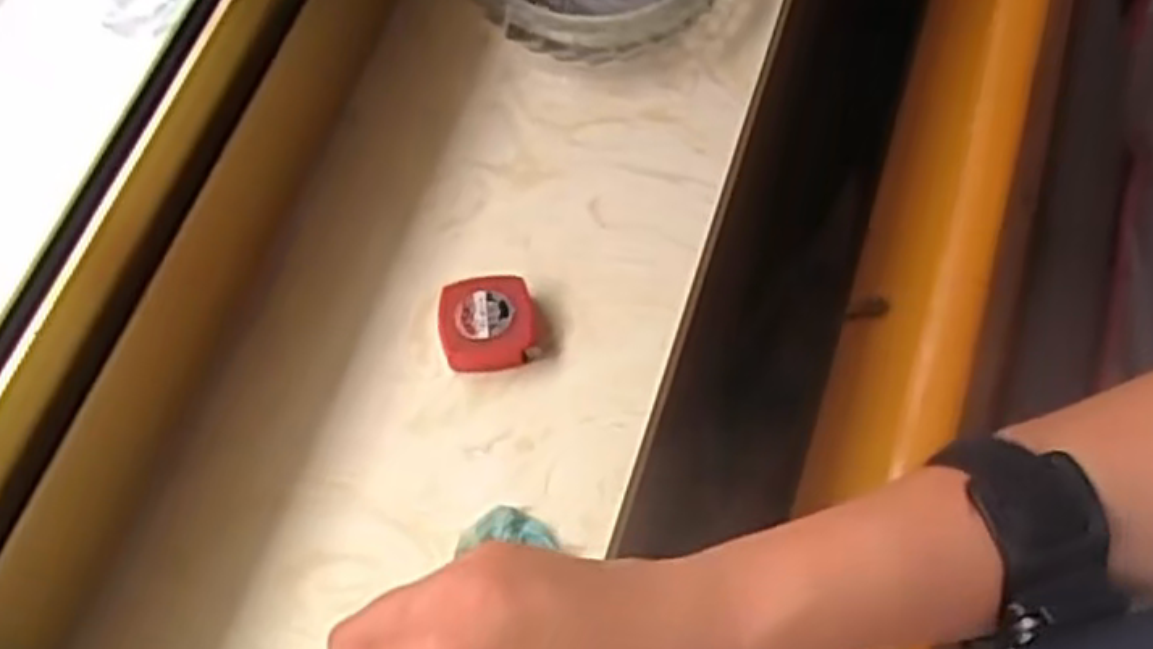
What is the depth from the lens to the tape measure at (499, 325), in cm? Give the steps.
Opposite edges: (437, 325), (547, 325)
Actual size across the line of sight ≈ 5.5 cm
Apparent size = 547 − 437 = 110 px
Focal length ≈ 1090 px
Depth = focal length × actual size / apparent size = 1090 × 5.5 / 110 = 54.5 cm
